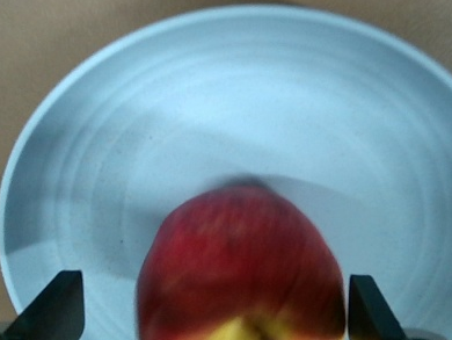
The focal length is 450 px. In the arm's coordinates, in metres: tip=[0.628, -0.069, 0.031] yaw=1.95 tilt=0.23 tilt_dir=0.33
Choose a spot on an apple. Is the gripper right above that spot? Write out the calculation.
Apple: pixel (239, 298)
Spot straight below the gripper: (216, 300)
Error right in the picture ≈ 0.009 m
Error up in the picture ≈ 0.022 m
Picture right, in the arm's axes = (cos(yaw), sin(yaw)) = (cos(1.95), sin(1.95)) = (-0.370, 0.929)
Picture up, in the arm's axes = (-sin(yaw), cos(yaw)) = (-0.929, -0.370)
Move = error right · picture right + error up · picture up = 0.009 · (-0.370, 0.929) + 0.022 · (-0.929, -0.370) = (-0.024, 0.000) m
Target = tip + move = (0.628, -0.069) + (-0.024, 0.000) = (0.604, -0.069) m
Length of the move = √((-0.024)² + 0.000²) = 0.024 m
Lined up (within 0.02 m)? 0.024 ≥ 0.02, so no
